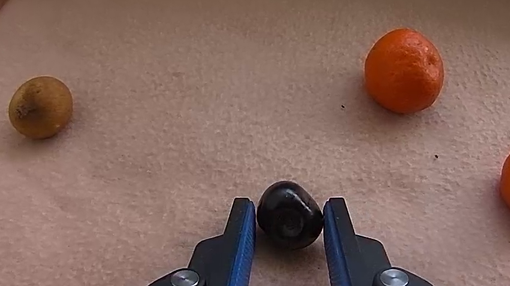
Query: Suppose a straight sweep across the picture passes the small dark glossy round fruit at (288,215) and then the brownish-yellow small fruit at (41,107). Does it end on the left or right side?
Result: left
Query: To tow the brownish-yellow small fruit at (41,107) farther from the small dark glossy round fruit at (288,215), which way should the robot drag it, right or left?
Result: left
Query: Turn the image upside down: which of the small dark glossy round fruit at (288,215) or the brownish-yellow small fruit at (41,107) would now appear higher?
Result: the small dark glossy round fruit
